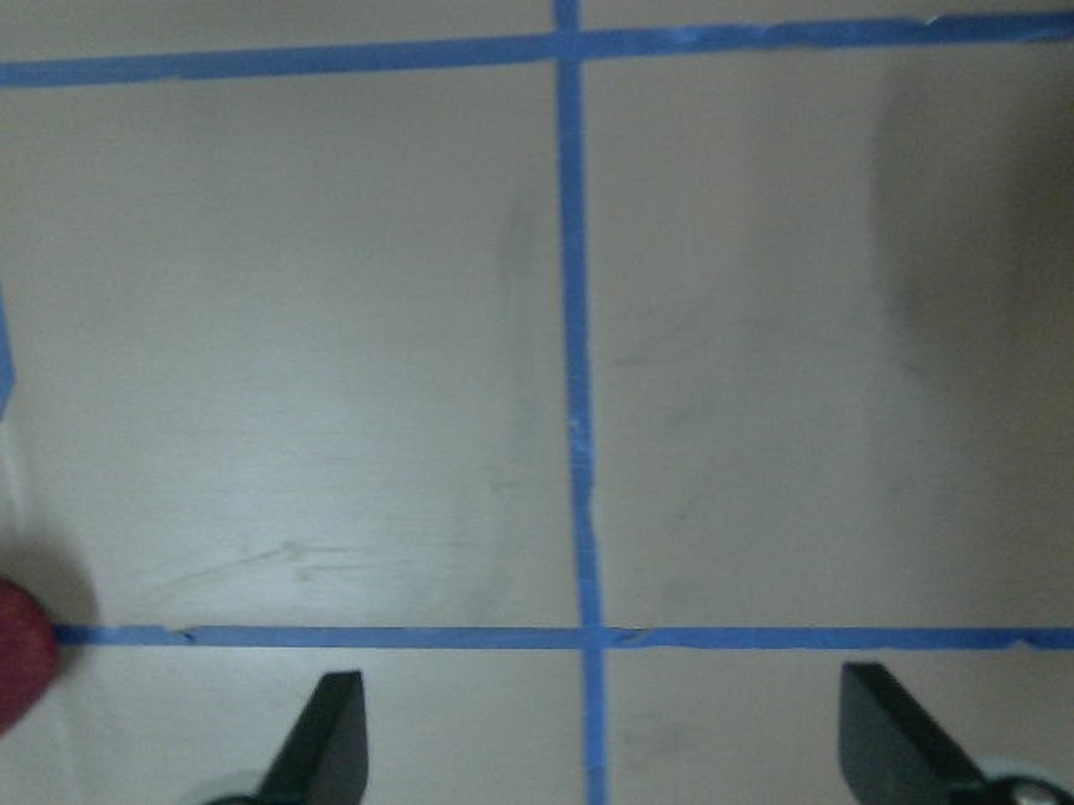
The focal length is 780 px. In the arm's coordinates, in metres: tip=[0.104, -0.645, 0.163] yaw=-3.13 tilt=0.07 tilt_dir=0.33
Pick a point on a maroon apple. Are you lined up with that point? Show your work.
Maroon apple: pixel (27, 638)
Where the gripper would land: (595, 490)
Error right in the image ≈ -0.248 m
Error up in the image ≈ -0.063 m
Image right, in the arm's axes = (cos(yaw), sin(yaw)) = (cos(-3.13), sin(-3.13)) = (-1.000, -0.012)
Image up, in the arm's axes = (-sin(yaw), cos(yaw)) = (0.012, -1.000)
Move = error right · image right + error up · image up = -0.248 · (-1.000, -0.012) + (-0.063) · (0.012, -1.000) = (0.247, 0.066) m
Target = tip + move = (0.104, -0.645) + (0.247, 0.066) = (0.351, -0.579) m
Distance to move = √(0.247² + 0.066²) = 0.256 m
Lined up (within 0.02 m)? 0.256 ≥ 0.02, so no
